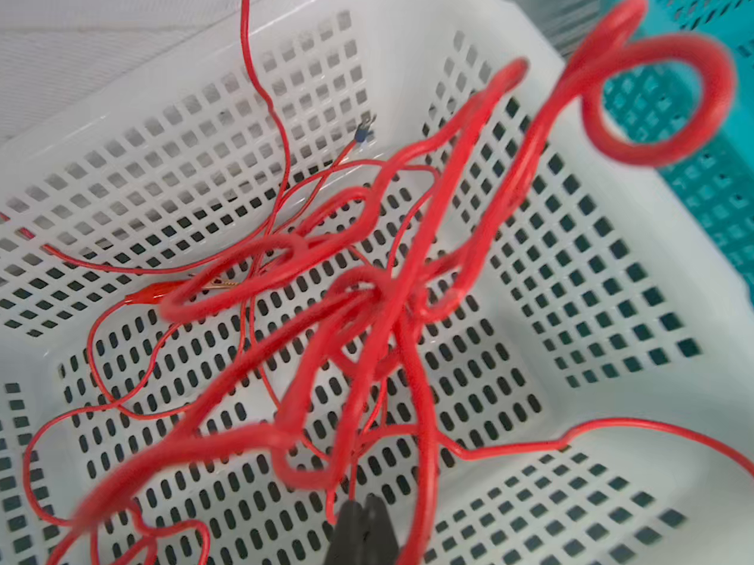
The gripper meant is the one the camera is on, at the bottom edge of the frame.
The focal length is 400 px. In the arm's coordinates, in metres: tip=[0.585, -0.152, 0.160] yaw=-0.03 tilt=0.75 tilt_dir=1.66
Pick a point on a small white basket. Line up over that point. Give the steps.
Small white basket: pixel (591, 545)
Where the gripper would land: (383, 465)
Error right in the picture ≈ 0.077 m
Error up in the picture ≈ -0.018 m
Picture right, in the arm's axes = (cos(yaw), sin(yaw)) = (cos(-0.03), sin(-0.03)) = (1.000, -0.030)
Picture up, in the arm's axes = (-sin(yaw), cos(yaw)) = (0.030, 1.000)
Move = error right × picture right + error up × picture up = 0.077 × (1.000, -0.030) + (-0.018) × (0.030, 1.000) = (0.076, -0.020) m
Goal = tip + move = (0.585, -0.152) + (0.076, -0.020) = (0.661, -0.172) m
Length of the move = √(0.076² + (-0.020)²) = 0.079 m
Already lined up (within 0.02 m)? 0.079 ≥ 0.02, so no
